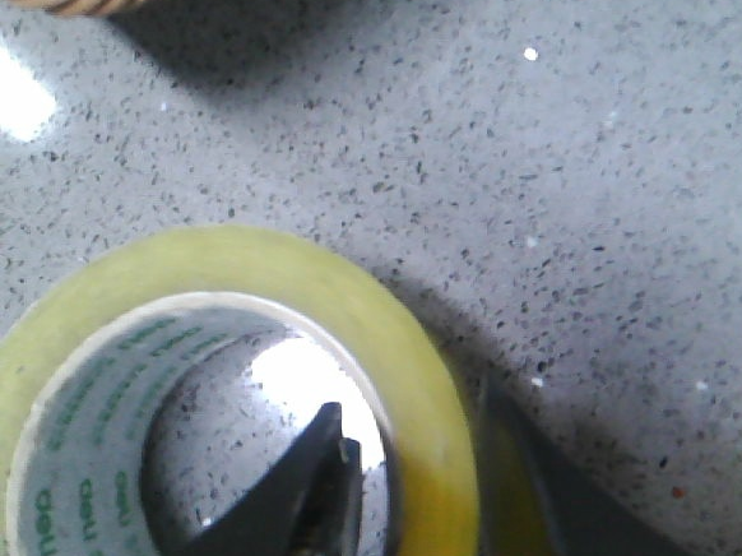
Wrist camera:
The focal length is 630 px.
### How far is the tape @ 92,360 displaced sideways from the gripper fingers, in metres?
The TCP must translate sideways to align with the tape @ 92,360, by 0.07 metres to the left.

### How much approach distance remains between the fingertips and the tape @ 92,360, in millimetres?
The along-axis distance from the fingertips to the tape @ 92,360 works out to 20 millimetres.

